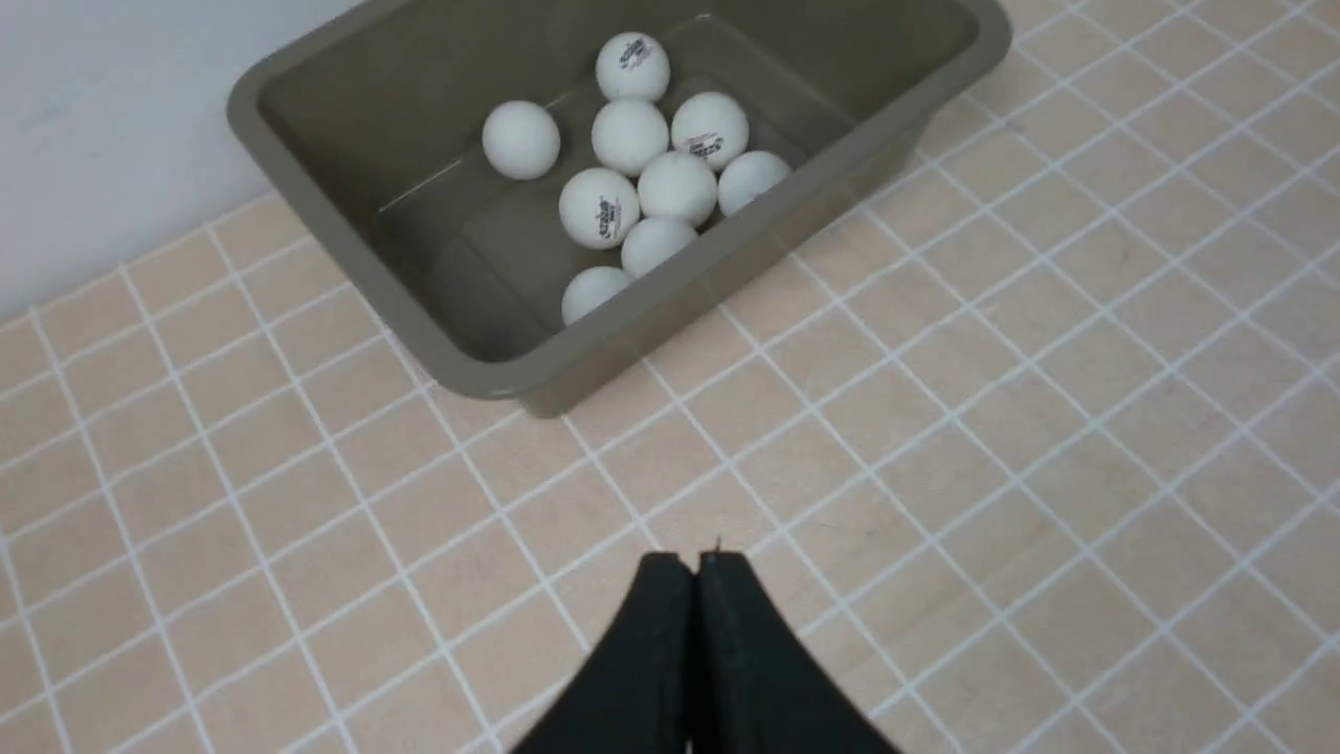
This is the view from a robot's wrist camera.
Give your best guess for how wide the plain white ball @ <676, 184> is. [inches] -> approx. 1.5 in
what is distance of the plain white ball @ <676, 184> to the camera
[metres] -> approx. 0.461 m
